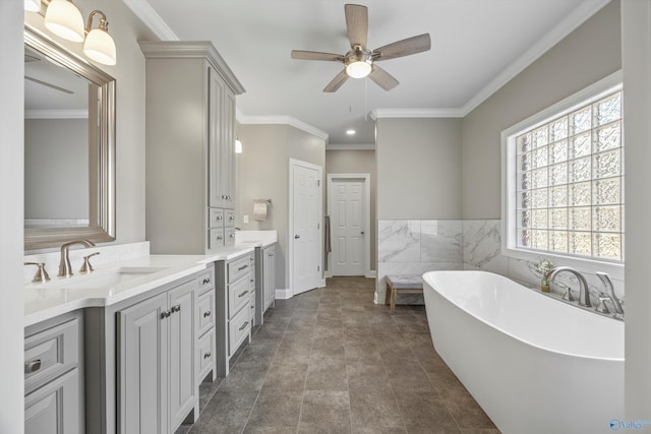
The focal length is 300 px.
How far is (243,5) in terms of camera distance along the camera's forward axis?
2125mm

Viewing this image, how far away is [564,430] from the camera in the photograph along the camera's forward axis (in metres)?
1.23

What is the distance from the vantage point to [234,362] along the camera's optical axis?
8.14ft

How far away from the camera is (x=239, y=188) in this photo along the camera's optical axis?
4402 mm

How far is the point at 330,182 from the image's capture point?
6.18 metres

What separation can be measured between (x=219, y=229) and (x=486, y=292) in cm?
249

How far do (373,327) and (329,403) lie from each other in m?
1.45

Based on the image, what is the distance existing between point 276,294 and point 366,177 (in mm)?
3051

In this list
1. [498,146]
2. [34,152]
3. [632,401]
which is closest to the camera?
[632,401]

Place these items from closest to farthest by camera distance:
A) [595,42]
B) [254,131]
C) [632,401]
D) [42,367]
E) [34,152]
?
[632,401] → [42,367] → [34,152] → [595,42] → [254,131]

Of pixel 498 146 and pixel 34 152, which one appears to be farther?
pixel 498 146

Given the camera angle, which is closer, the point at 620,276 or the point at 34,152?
the point at 34,152

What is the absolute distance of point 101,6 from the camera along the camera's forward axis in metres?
1.83

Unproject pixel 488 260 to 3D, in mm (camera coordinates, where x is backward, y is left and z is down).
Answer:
(-3469, -1888, 506)

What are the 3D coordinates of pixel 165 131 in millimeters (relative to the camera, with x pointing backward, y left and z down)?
(-2262, 1208, -644)

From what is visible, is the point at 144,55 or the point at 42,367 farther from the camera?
the point at 144,55

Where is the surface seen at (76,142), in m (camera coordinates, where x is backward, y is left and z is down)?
(-1.64, 1.36, -0.41)

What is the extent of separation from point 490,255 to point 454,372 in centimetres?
180

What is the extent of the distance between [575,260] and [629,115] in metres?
2.18

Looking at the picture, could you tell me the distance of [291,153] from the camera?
456cm

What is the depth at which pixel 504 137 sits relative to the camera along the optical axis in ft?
10.4

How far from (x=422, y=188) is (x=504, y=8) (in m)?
2.33

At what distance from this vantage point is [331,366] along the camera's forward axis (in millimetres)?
2408
